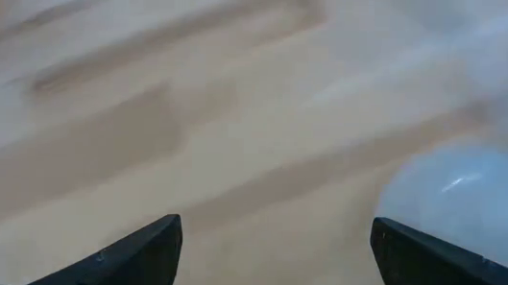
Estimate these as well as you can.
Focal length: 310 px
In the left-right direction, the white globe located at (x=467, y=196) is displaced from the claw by 9.7 cm right.
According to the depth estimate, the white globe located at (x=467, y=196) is 14.5 cm from the camera.
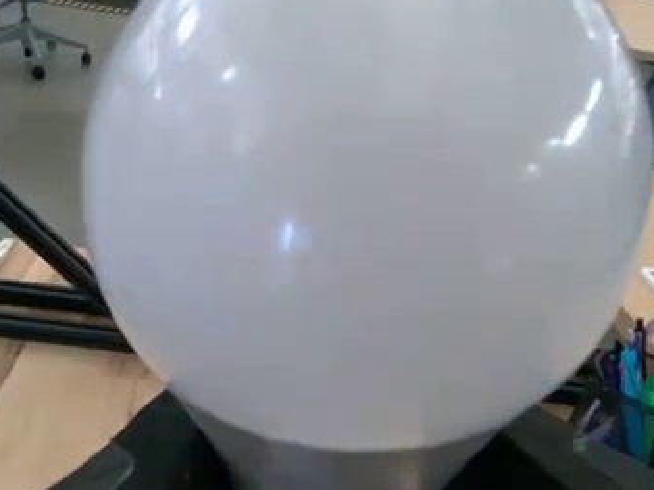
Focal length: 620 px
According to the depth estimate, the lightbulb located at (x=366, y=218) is 5.1 cm from the camera.
